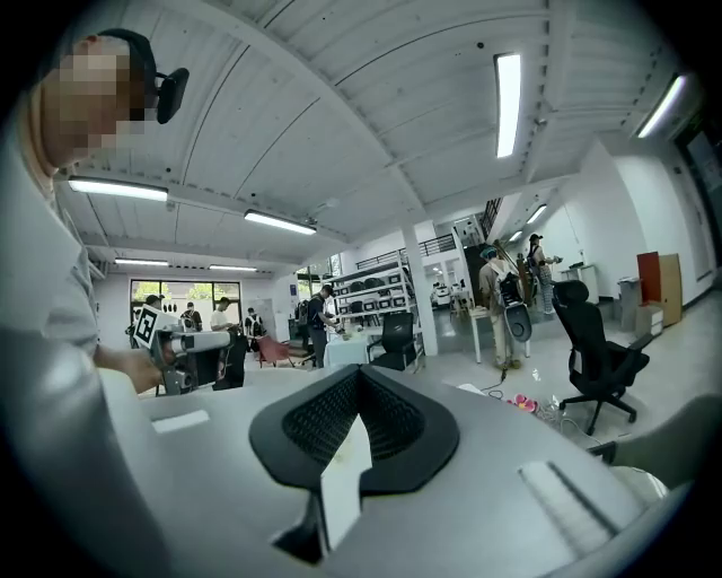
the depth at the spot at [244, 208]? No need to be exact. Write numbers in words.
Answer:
seven feet
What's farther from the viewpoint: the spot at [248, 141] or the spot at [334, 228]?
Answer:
the spot at [334, 228]
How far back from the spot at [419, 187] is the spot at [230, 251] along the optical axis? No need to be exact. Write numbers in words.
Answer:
three feet
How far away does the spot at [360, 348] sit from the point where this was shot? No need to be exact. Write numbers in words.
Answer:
eight feet
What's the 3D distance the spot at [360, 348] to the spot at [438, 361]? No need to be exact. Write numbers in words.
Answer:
five feet
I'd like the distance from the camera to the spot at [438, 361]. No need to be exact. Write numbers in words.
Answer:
nine feet
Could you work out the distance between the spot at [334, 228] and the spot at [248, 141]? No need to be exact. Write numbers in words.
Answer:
eight feet
